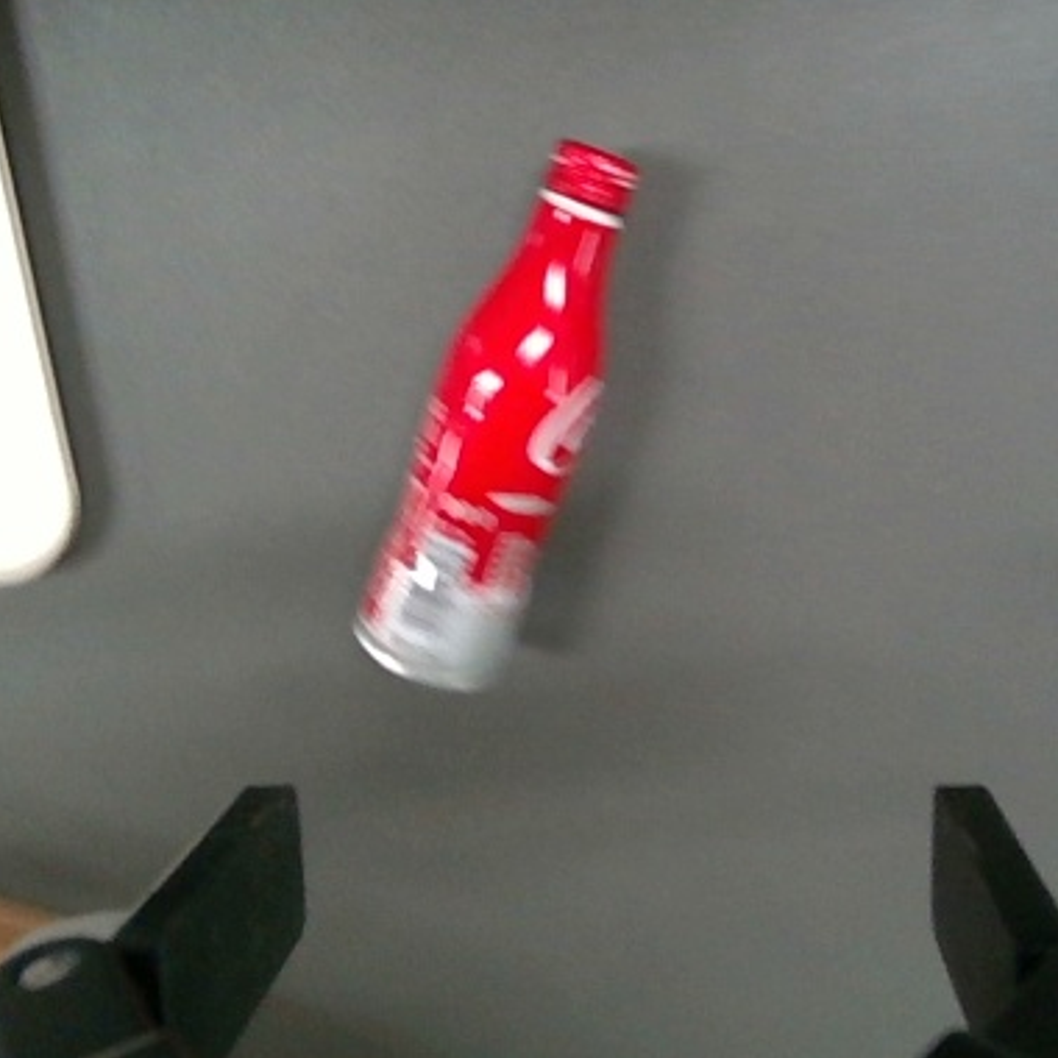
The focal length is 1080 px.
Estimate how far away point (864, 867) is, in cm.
40.9
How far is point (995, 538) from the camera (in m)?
0.381
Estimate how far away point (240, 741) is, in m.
0.416
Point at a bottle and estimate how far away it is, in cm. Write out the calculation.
Pixel: (499, 463)
Opposite edges: (415, 680), (605, 151)
Size in pixels = sqrt((605 - 415)^2 + (680 - 151)^2) = 562 px
Physical size ≈ 18.7 cm
Depth = focal length * physical size / size in pixels = 1080 * 18.7 / 562 = 35.9 cm
